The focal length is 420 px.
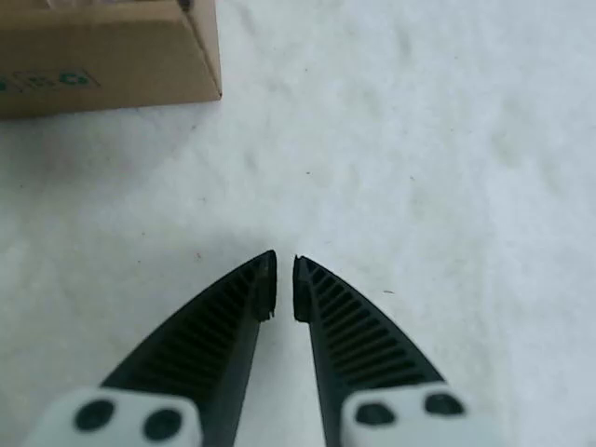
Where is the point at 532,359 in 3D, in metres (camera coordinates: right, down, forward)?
(0.084, 0.051, 0.158)

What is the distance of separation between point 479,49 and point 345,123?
0.209ft

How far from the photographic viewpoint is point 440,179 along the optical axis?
0.168 meters

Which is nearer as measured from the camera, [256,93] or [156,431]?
[156,431]

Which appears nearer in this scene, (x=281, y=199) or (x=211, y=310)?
(x=211, y=310)

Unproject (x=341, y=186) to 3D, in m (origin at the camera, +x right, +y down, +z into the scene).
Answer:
(0.013, -0.015, 0.167)

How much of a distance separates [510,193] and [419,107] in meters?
0.050

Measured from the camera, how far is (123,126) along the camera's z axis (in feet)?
0.556

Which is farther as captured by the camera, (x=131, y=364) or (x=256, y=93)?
(x=256, y=93)

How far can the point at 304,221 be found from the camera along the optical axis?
165 millimetres

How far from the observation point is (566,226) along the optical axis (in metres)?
0.166

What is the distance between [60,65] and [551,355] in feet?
0.640

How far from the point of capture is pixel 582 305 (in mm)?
162

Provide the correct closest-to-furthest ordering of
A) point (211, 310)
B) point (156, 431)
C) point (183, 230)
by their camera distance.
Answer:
point (156, 431) → point (211, 310) → point (183, 230)

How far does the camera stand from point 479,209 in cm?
16.7

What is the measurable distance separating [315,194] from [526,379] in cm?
10.6

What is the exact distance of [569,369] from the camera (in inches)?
6.22

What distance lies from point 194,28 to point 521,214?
0.136 metres

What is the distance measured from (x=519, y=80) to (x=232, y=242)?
0.441ft

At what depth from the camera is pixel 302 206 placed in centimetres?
16.6

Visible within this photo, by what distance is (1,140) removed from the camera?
6.57 inches

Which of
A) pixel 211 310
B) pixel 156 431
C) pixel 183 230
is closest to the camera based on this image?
pixel 156 431

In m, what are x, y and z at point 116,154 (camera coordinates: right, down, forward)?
(-0.076, -0.028, 0.168)
